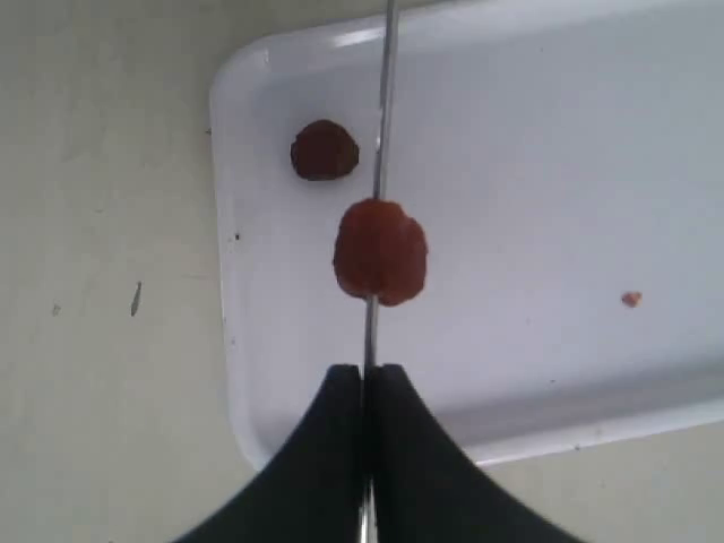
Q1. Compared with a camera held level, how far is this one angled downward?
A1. 67°.

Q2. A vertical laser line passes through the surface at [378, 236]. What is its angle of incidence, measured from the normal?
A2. 25°.

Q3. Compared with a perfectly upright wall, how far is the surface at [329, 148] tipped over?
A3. 73°.

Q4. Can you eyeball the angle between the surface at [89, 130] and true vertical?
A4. 90°.

